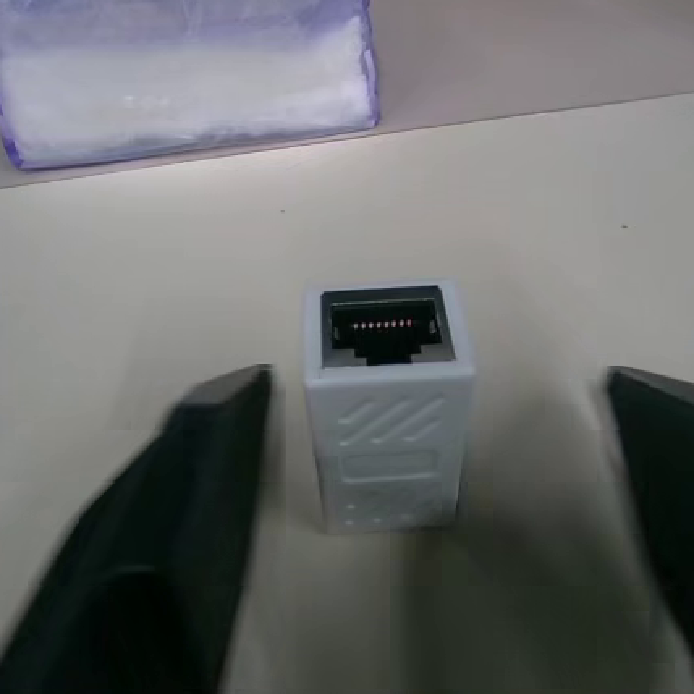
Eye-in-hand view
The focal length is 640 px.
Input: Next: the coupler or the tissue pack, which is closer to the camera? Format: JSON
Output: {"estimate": "coupler"}
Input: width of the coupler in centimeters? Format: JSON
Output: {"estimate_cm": 2.1}
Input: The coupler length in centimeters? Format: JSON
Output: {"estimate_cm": 3.5}
